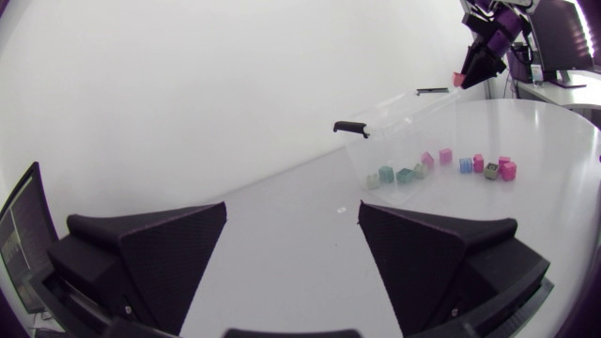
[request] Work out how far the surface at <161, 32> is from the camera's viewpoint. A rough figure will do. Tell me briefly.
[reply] Around 0.61 m.
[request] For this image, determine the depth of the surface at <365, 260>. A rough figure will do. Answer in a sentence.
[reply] It's roughly 0.30 m from the lens.
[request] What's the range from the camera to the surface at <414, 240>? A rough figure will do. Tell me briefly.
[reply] Looks like 0.06 m.
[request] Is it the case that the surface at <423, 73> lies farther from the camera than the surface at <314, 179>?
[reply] yes
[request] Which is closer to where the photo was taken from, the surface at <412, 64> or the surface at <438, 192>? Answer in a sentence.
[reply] Pretty sure it's the surface at <438, 192>.
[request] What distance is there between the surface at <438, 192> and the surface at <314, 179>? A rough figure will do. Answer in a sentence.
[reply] I'd say 0.38 m.
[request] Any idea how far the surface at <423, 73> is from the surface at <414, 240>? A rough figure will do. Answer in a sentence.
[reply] The distance is about 1.06 m.
